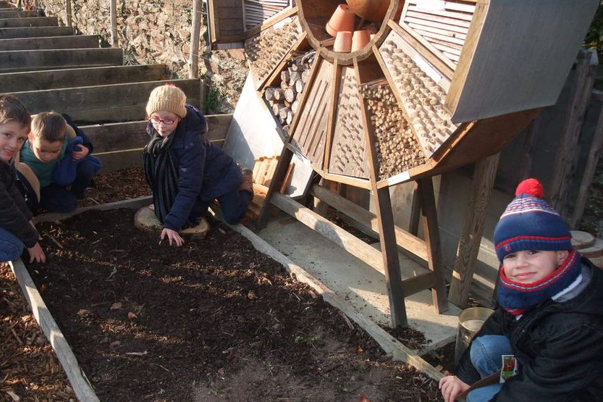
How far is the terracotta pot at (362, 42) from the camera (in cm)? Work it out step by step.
Edges: (359, 30), (359, 50)
Physical size ≈ 11.9 cm
Apparent size = 50 - 30 = 20 px
Focal length ≈ 550 px
Depth = focal length · physical size / apparent size = 550 · 11.9 / 20 = 327.2 cm
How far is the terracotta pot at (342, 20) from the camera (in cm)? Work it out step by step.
Edges: (345, 4), (333, 37)
Physical size ≈ 21.0 cm
Apparent size = √((345 - 333)² + (37 - 4)²) = 35 px
Depth = focal length · physical size / apparent size = 550 · 21.0 / 35 = 330.0 cm
